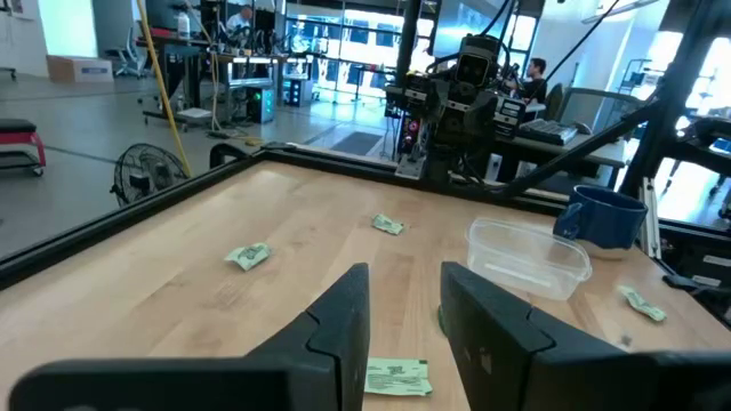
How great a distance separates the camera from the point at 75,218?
2.148 meters

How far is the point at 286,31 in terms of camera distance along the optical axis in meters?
4.576

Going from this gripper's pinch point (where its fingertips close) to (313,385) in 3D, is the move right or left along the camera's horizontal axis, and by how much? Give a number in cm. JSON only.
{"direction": "left", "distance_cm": 1.7}

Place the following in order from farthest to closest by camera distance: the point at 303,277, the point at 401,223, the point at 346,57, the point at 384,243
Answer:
the point at 346,57 → the point at 401,223 → the point at 384,243 → the point at 303,277

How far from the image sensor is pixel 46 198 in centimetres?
232.0

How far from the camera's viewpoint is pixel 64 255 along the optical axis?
370mm

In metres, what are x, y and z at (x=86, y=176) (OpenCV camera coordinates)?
(-2.090, -0.244, 2.709)

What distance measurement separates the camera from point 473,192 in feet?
2.386

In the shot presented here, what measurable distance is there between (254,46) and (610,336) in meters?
4.752

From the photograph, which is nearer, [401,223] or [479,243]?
[479,243]

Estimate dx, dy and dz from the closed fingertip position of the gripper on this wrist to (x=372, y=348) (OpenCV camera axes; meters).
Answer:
(-0.006, 0.102, 0.209)

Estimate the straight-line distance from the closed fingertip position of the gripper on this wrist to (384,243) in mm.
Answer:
399

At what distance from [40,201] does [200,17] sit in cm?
274.0

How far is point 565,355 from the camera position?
0.183 ft

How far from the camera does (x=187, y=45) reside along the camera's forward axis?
4.153m

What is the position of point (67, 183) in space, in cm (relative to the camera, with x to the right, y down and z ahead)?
(-209.4, -18.1, 254.7)

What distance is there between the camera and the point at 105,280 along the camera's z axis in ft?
1.155

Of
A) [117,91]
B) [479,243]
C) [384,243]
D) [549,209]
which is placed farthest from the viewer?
[117,91]

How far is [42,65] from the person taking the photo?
477.9 centimetres

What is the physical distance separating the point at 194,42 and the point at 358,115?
2.085m

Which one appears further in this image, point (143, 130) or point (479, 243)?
point (143, 130)

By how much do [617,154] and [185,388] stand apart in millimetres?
1080

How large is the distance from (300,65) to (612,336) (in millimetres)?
4905

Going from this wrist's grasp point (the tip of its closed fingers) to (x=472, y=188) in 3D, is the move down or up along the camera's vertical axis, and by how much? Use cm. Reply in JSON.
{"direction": "up", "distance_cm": 5.9}

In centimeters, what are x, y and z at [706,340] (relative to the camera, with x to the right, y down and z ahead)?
(35.8, 13.9, 38.8)

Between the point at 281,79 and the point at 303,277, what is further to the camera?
the point at 281,79

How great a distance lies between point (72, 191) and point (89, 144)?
3.664 feet
